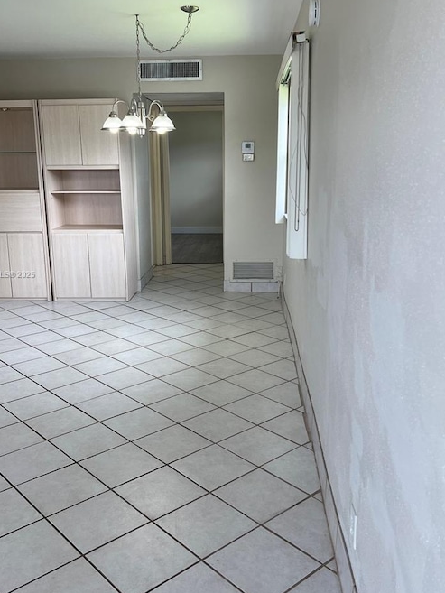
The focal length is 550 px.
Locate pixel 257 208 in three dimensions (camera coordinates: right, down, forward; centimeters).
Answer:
(39, -98, 609)

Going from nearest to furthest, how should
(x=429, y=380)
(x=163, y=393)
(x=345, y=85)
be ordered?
(x=429, y=380), (x=345, y=85), (x=163, y=393)

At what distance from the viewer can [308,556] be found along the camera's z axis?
7.05ft

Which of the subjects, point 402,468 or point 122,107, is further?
point 122,107

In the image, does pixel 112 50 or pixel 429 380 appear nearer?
pixel 429 380

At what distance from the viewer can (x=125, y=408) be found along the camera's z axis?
3.38 metres

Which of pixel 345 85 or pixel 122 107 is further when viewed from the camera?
pixel 122 107

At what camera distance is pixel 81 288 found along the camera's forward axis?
5879 millimetres

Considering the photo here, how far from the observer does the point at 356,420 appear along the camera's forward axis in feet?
5.87

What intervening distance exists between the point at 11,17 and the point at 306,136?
2613mm

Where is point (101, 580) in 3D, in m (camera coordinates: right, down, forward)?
(-0.44, 1.04, 2.03)

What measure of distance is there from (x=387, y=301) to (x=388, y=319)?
4cm

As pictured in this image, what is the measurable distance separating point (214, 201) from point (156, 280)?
4.55m

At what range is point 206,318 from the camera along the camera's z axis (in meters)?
5.29

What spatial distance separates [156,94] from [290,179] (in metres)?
2.97

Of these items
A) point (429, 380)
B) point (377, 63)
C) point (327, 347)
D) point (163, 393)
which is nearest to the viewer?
point (429, 380)

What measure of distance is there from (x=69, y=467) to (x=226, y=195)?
3.95 m

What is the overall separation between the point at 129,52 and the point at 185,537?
4.75 metres

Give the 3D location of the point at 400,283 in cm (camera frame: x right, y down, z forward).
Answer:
(41, -3, 126)

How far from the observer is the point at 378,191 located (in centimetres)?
147

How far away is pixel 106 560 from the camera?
213cm

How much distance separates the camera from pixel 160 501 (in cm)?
249

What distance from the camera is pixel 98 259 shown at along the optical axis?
5.79 m
